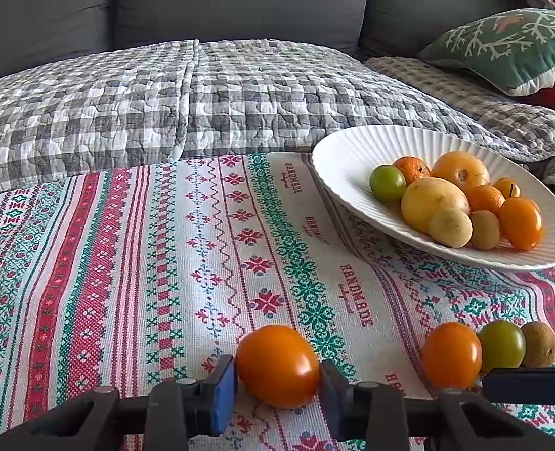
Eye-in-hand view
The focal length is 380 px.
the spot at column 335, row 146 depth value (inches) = 12.0
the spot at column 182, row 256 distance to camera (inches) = 8.7
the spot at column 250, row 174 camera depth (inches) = 12.8
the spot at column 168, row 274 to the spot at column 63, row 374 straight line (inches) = 3.2
